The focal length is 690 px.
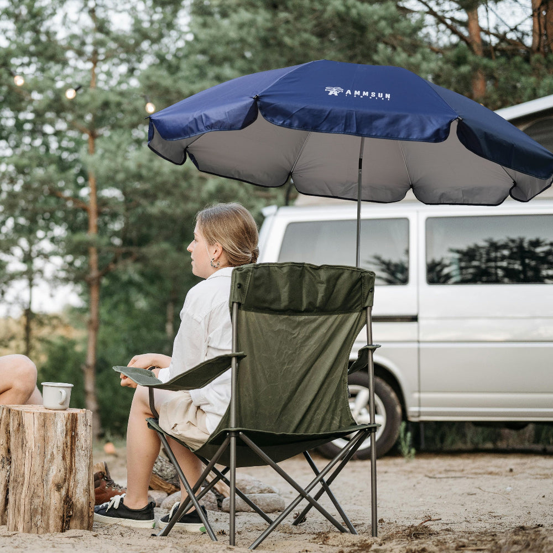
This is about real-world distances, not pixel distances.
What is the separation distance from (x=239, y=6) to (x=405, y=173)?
720cm

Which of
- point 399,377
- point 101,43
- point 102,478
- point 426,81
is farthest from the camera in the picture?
point 101,43

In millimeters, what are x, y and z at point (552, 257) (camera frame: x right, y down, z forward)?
(1992, -134, 5012)

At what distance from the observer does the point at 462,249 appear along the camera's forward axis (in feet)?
16.9

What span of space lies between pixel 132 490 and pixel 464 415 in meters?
2.96

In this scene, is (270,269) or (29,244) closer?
(270,269)

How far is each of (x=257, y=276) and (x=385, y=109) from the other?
28.6 inches

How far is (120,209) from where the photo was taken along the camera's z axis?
10844 millimetres

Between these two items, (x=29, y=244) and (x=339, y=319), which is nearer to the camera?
(x=339, y=319)

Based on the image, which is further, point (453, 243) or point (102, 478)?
point (453, 243)

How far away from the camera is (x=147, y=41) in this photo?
11.1m

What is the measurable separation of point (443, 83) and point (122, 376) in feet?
20.3

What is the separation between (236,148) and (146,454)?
1615mm

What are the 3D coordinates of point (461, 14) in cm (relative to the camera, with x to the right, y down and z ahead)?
(225, -319, 844)

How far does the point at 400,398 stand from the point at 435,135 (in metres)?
3.21

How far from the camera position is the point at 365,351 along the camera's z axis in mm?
2662

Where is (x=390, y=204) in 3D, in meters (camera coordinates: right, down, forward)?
(0.86, -0.54, 5.25)

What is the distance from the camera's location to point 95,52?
10836mm

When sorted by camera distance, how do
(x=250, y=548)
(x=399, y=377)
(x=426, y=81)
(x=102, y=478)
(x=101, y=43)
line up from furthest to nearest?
(x=101, y=43) → (x=399, y=377) → (x=102, y=478) → (x=426, y=81) → (x=250, y=548)

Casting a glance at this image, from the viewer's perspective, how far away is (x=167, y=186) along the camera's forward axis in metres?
10.2

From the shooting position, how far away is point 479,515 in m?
3.20

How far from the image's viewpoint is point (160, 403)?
265 cm

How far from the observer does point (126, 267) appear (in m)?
10.9
